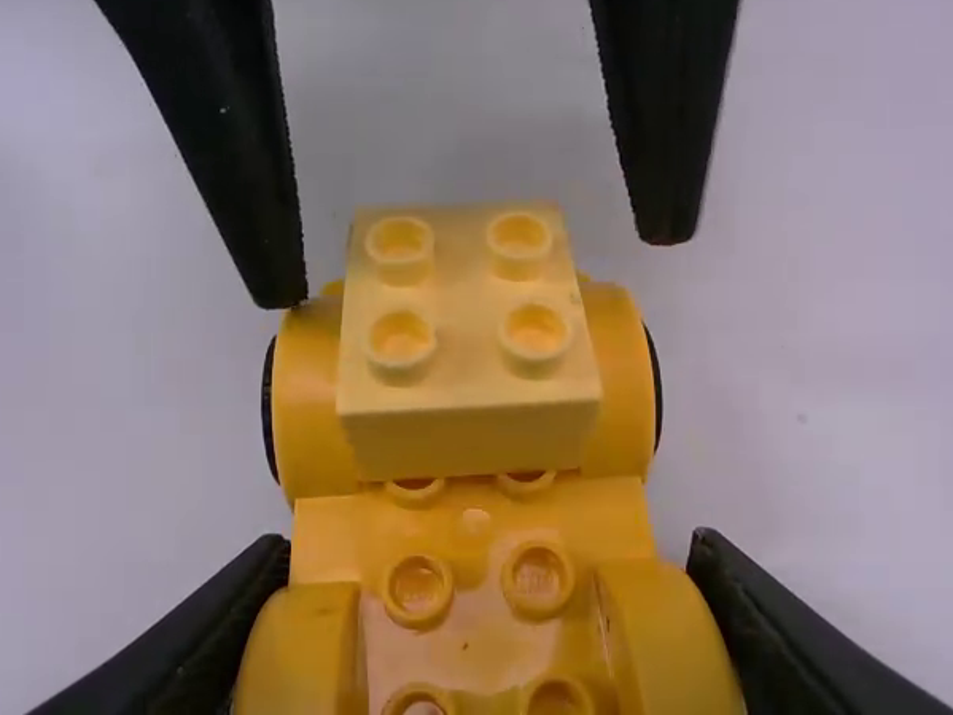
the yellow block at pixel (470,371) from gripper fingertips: 3.7 cm
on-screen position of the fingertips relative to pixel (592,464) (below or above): below
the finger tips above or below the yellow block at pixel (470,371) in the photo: below
